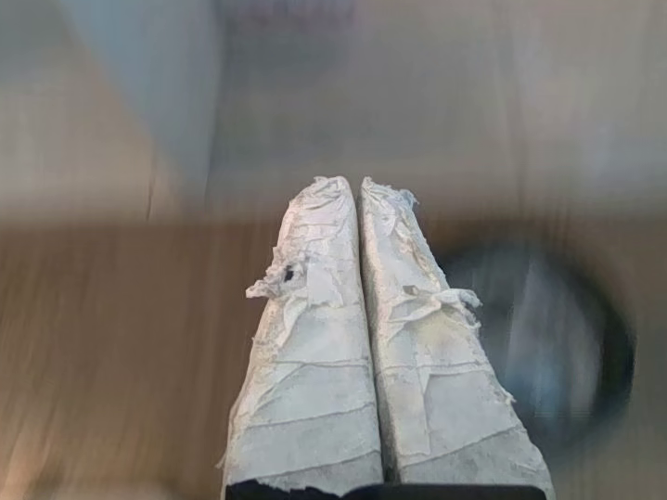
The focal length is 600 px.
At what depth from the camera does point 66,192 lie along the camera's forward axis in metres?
1.020

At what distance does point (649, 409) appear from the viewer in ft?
2.581

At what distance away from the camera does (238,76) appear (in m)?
1.076

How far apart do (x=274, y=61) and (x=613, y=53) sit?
1.893 ft

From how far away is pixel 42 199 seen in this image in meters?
1.019

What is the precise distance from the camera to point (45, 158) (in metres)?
1.056

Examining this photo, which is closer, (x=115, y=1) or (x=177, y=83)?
(x=115, y=1)

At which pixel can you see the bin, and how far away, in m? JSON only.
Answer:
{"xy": [545, 345], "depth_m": 0.514}

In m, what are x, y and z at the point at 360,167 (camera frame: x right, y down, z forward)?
(0.039, -0.129, 0.935)

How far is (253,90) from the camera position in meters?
1.060

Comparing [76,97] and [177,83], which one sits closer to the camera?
[177,83]

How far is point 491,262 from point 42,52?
103.9cm

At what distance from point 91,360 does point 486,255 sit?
2.072ft

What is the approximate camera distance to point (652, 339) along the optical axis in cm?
81.6

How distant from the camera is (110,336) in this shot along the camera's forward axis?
905 mm

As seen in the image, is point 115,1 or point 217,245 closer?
point 115,1

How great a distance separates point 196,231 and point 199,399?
0.877ft

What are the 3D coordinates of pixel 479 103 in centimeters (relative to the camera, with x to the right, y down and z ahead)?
(23.7, -24.2, 99.5)
